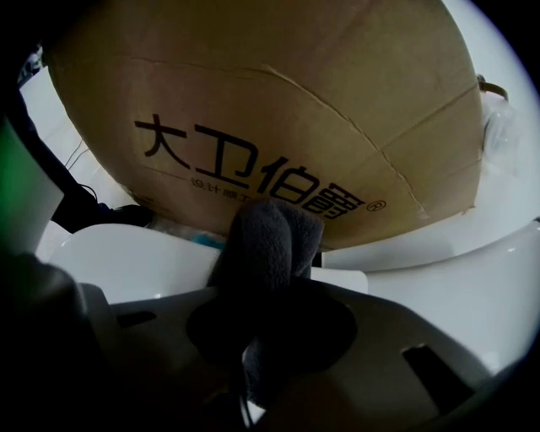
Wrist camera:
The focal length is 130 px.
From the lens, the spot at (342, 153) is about 0.111 m away.
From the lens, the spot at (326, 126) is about 0.091 m away.
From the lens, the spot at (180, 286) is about 0.086 m away.
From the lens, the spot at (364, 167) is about 0.119 m away.
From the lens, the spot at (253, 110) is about 0.089 m away.
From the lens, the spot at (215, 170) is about 0.157 m away.
